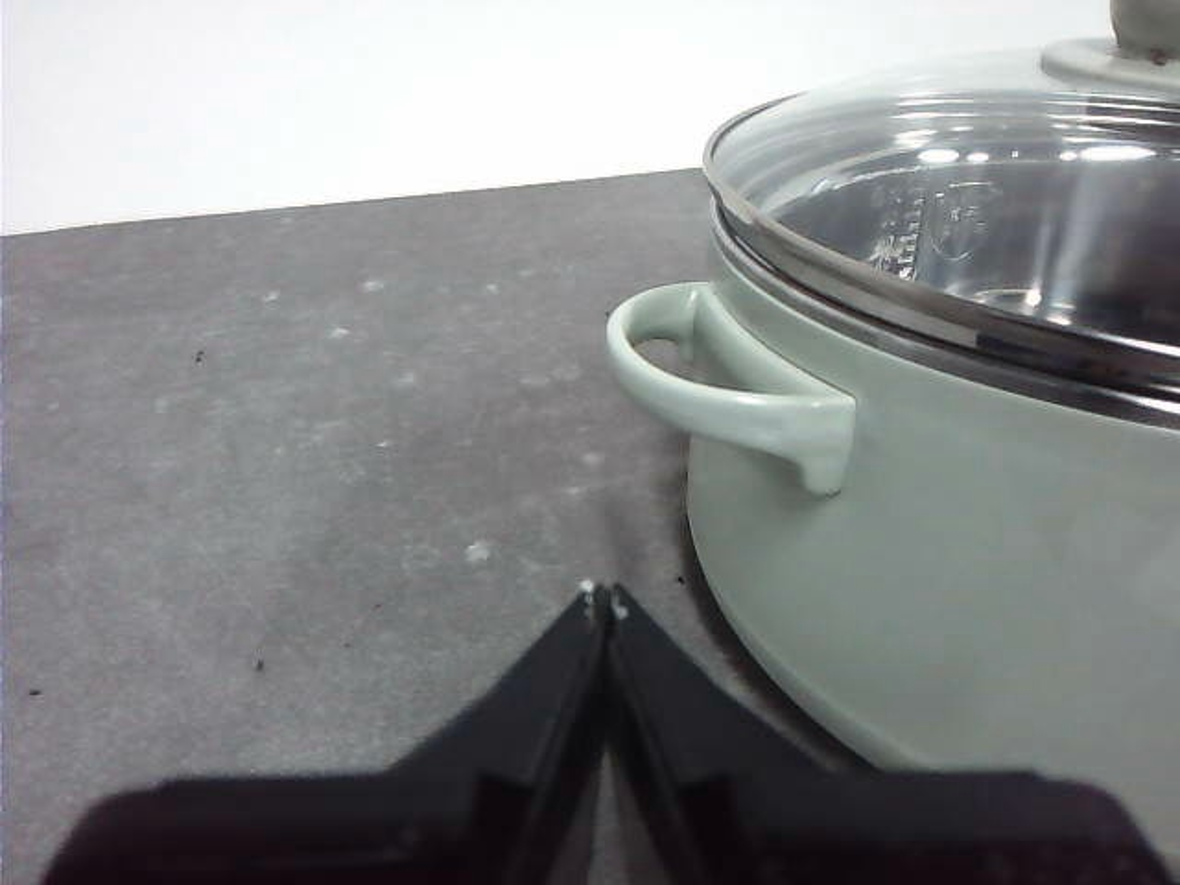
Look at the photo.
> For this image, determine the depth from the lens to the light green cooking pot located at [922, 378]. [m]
Approximately 0.163 meters
